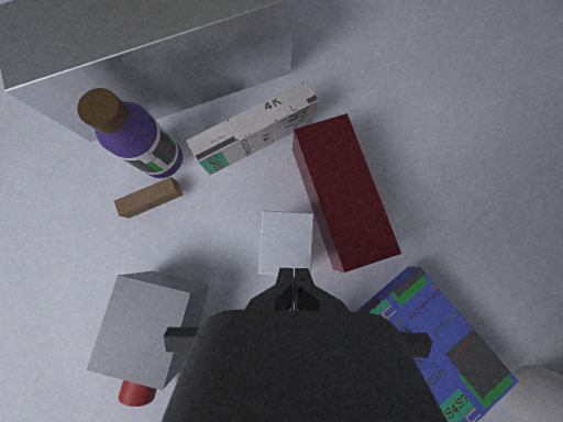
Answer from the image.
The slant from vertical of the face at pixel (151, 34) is 90°.
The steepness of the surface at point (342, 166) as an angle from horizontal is 0°.
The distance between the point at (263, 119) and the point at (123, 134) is 12.0 centimeters.
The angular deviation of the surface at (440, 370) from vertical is 90°.
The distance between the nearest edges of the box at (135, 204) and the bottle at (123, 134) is 0.9 centimeters.
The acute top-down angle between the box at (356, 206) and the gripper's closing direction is 71°.
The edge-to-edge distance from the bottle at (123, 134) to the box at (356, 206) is 12.2 centimeters.
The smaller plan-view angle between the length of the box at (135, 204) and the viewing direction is 66°.
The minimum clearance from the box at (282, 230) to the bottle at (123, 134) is 11.9 centimeters.
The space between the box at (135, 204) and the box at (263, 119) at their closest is 3.4 centimeters.
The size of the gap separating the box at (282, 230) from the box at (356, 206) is 1.6 centimeters.
